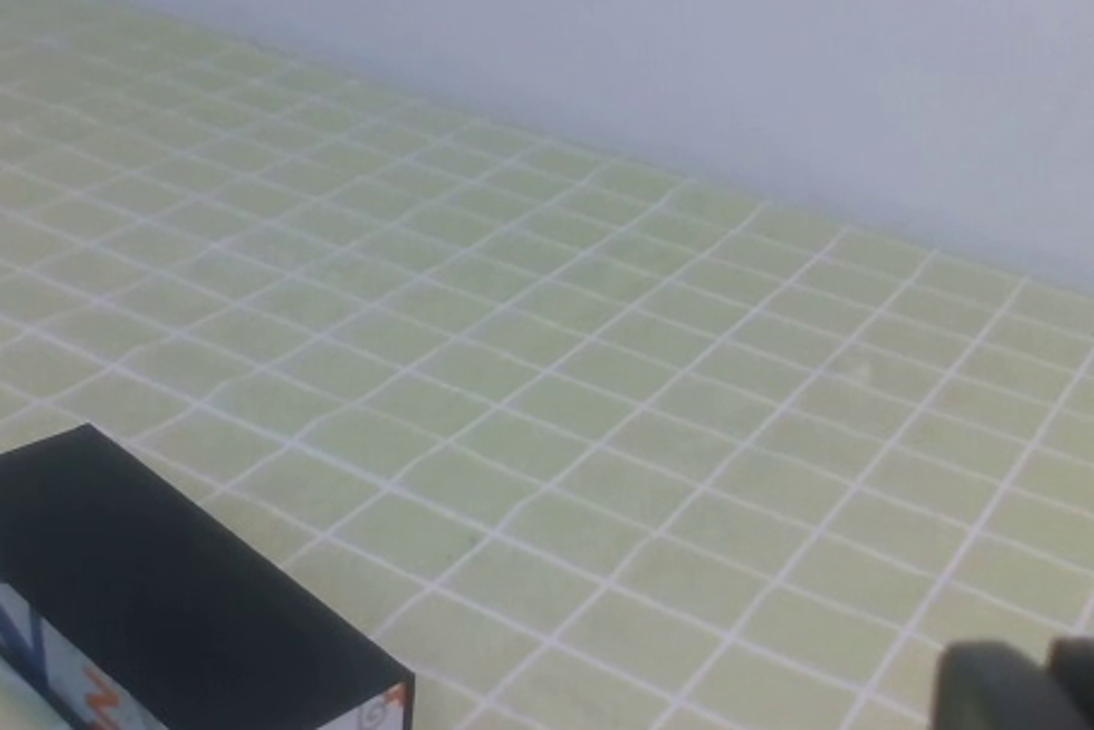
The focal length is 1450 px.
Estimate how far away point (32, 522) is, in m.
0.46
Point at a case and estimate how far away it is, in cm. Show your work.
Pixel: (166, 639)
Endpoints: (67, 716), (242, 541)
Apparent size = √((242 - 67)² + (716 - 541)²) = 247 px
True size ≈ 7.3 cm
Distance from the camera = focal length · true size / apparent size = 1450 · 7.3 / 247 = 42.9 cm
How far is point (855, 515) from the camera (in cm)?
56.1
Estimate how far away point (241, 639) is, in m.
0.42
